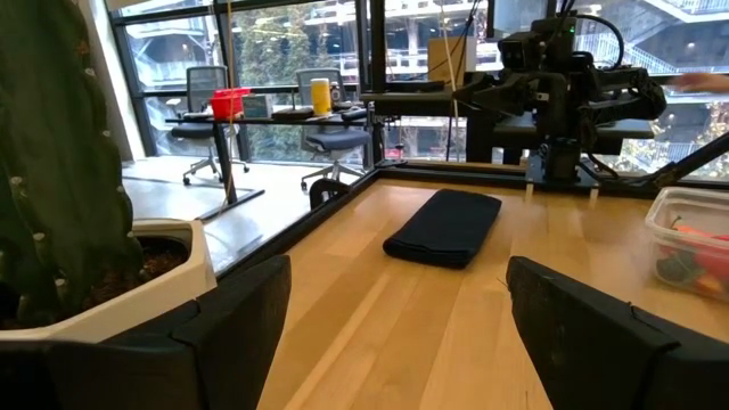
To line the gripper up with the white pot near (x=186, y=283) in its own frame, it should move 10.9 cm to the left and 5.0 cm down.
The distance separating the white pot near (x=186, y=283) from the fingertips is 14.2 cm.
